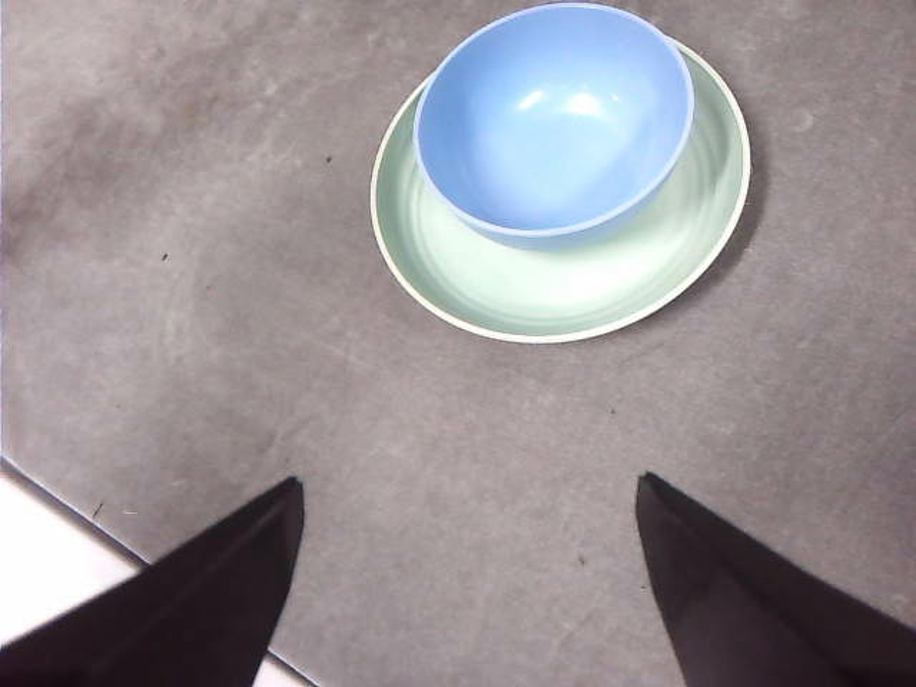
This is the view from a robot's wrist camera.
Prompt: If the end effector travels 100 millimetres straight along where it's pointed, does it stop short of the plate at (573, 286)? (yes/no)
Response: Yes.

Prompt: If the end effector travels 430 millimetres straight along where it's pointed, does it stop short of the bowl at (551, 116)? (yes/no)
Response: No.

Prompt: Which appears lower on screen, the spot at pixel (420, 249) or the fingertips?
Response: In the photo, the fingertips appear lower than the spot at pixel (420, 249).

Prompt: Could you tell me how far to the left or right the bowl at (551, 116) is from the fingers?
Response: The TCP must translate sideways to align with the bowl at (551, 116), by 4.9 centimetres to the right.

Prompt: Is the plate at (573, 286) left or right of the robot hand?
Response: To center on the plate at (573, 286), the arm must translate right.

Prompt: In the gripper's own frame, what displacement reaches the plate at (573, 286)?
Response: In the gripper frame, the offset from the fingertips to the plate at (573, 286) is 5.5 centimetres to the right, 2.5 centimetres down and 22.5 centimetres forward.

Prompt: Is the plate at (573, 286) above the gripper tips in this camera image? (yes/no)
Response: Yes.

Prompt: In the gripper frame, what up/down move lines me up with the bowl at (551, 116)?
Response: The up/down move of the end effector in its own frame that lines it up with the bowl at (551, 116) is 5.8 centimetres up.

